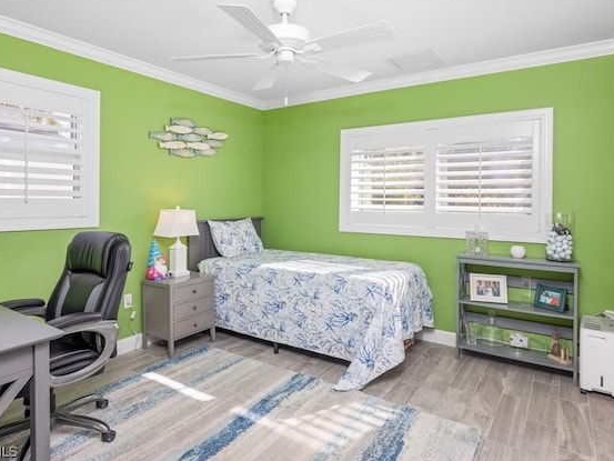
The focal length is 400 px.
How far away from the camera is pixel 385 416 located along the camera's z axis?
8.15 ft

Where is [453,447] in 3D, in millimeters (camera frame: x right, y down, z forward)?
(789, 1168, 2170)

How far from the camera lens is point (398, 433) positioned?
7.52ft

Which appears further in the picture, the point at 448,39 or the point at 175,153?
the point at 175,153

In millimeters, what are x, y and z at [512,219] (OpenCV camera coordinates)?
(1771, -97, 3479)

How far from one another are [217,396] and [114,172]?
2070 millimetres

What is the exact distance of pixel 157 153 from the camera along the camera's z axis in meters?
3.76

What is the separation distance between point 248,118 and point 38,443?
3936 millimetres

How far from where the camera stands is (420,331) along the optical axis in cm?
382

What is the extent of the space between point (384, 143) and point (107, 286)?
296cm

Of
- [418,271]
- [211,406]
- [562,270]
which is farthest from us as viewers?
[418,271]

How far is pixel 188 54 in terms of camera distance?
10.9ft

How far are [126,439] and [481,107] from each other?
12.2ft

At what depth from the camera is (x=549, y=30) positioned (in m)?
2.90

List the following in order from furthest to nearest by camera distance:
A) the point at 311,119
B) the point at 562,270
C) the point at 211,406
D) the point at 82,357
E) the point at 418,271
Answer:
the point at 311,119, the point at 418,271, the point at 562,270, the point at 211,406, the point at 82,357

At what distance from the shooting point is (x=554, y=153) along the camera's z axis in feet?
10.9

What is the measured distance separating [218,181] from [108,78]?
150cm

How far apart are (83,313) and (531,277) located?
11.0 ft

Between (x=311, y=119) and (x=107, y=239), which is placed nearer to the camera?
(x=107, y=239)

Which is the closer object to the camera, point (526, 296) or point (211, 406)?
point (211, 406)

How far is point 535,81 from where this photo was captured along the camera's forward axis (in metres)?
3.38

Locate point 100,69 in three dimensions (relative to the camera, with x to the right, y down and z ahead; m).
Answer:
(-1.74, -1.36, 3.29)

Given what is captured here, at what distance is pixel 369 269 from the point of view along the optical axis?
3.44 metres
